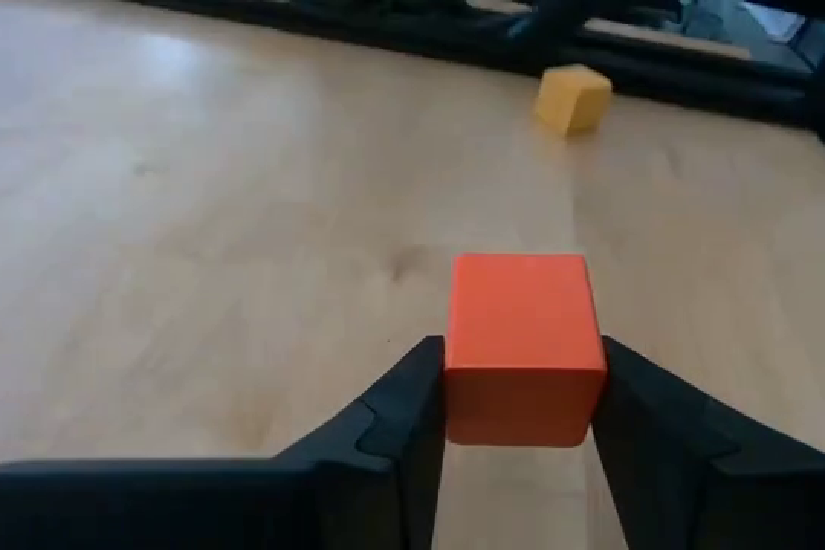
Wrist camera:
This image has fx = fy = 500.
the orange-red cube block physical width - 1.1 inches
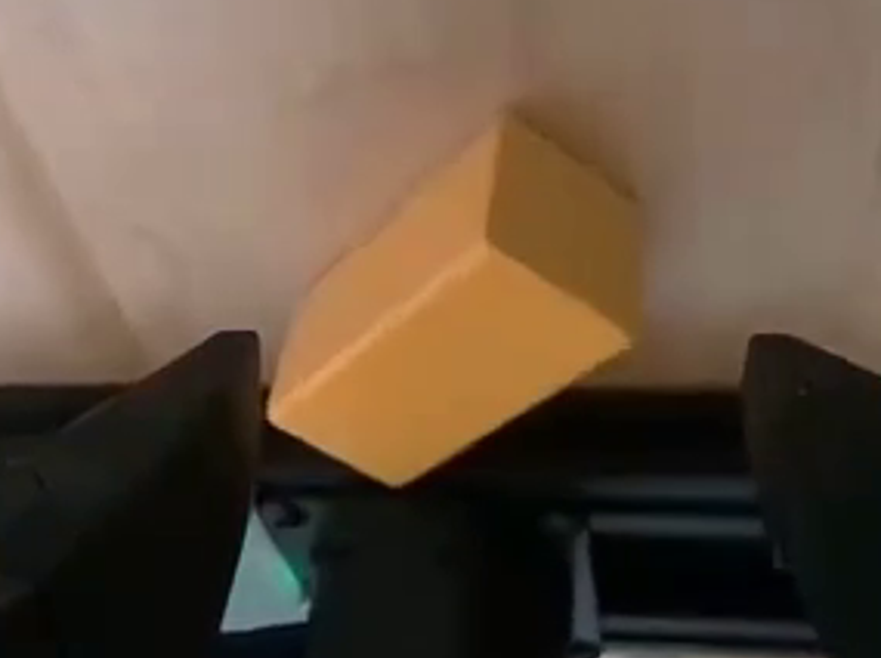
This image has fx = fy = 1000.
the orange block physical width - 1.5 inches
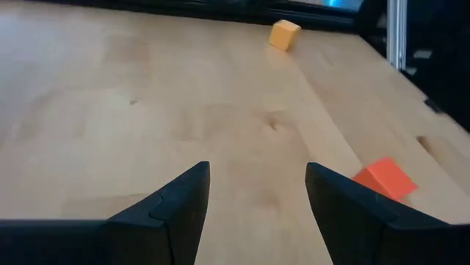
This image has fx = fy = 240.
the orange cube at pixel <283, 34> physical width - 1.5 inches
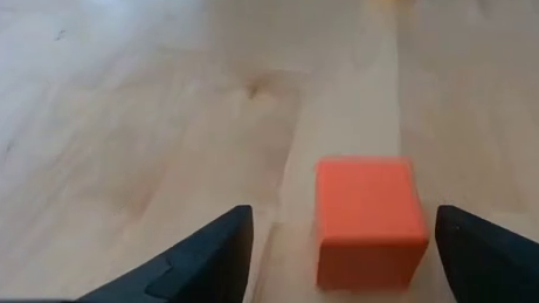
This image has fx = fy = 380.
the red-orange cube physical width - 1.1 inches
